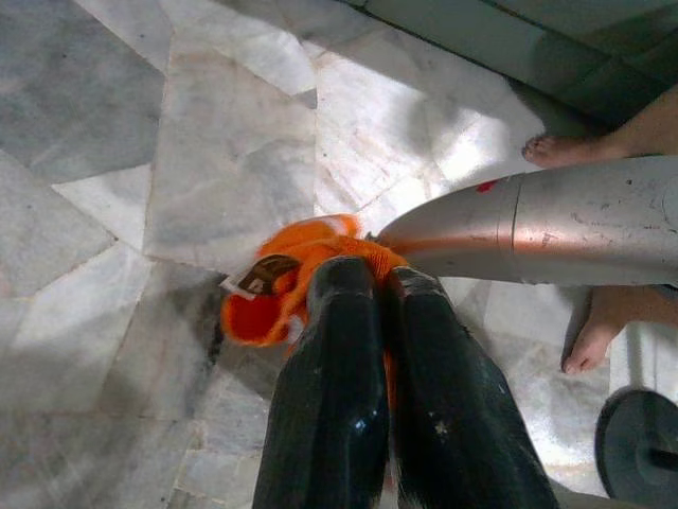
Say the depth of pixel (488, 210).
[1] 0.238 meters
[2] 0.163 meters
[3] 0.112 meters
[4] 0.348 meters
[4]
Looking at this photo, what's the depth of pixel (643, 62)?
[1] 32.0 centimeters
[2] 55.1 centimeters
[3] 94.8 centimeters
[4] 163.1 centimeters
[3]
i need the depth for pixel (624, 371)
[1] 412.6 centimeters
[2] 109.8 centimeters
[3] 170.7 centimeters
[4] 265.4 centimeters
[2]
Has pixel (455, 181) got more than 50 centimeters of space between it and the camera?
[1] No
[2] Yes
[2]
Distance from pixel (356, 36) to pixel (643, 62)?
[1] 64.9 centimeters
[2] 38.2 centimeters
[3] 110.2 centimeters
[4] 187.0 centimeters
[1]
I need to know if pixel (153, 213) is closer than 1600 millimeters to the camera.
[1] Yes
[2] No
[1]
